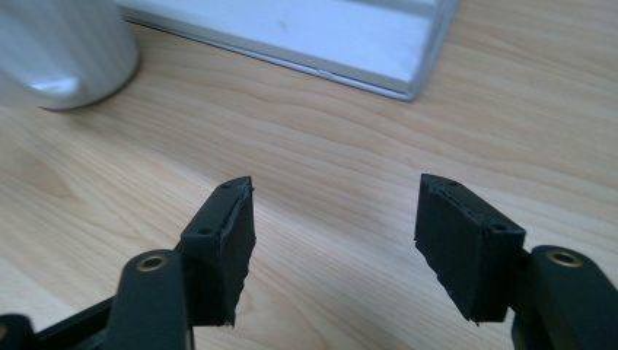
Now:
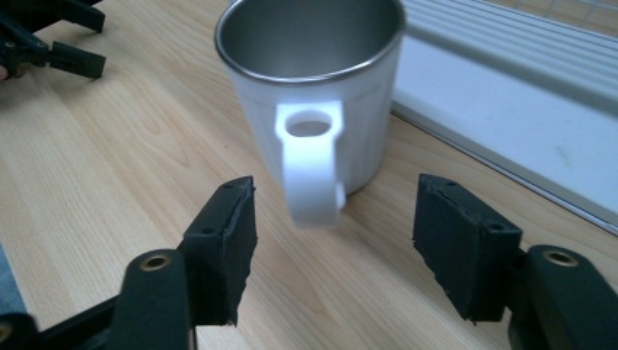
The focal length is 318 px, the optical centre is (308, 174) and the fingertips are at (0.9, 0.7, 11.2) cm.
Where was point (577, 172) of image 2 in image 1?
[291, 34]
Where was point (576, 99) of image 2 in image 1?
out of view
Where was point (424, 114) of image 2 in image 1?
[167, 15]
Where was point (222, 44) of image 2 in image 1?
out of view
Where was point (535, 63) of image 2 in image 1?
out of view
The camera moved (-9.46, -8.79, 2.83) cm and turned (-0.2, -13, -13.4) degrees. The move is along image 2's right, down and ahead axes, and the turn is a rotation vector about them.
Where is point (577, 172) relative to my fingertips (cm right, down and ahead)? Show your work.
Match in image 1: (291, 34)
Lens distortion: small
With the camera's turn undone = (291, 34) rotated by (0.2, 13, 13.4) degrees = (397, 38)
Parallax in x = 397 - 577 = -180 px
Pixels from centre = 397 - 308 = 89 px
Depth = (focal length · move right - pixels from centre · move ahead) / parallax = (318 · (-9.46) - 89 · 2.83) / (-180) = (-3008.28 - 251.87) / (-180) = -3260.15 / (-180) = 18.1 cm
Right of the camera ≈ 15.5 cm
Down from the camera ≈ -0.1 cm
From the fingertips = (right, down, depth) - fingertips = (15.5, -0.1, 18.1) - (0.9, 0.7, 11.2) = (14.6, -0.8, 6.9) cm
Between the fingers? no
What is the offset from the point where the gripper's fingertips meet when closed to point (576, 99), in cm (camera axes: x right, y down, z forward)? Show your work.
Match in image 1: out of view, so can't triangulate
Estimated depth ≈ 20.8 cm
Right of the camera ≈ 17.7 cm
Down from the camera ≈ -4.9 cm
From the fingertips = (right, down, depth) - fingertips = (17.7, -4.9, 20.8) - (0.9, 0.7, 11.2) = (16.8, -5.6, 9.6) cm
Between the fingers? no
